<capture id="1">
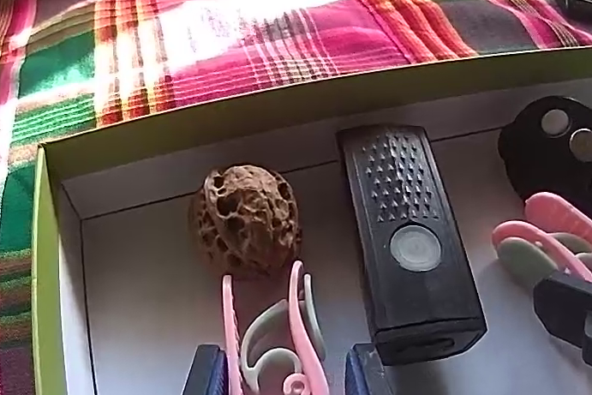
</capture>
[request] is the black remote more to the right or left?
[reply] right
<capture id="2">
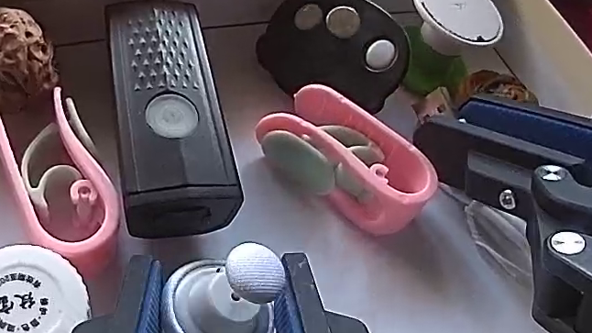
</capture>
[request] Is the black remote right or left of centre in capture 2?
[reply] left
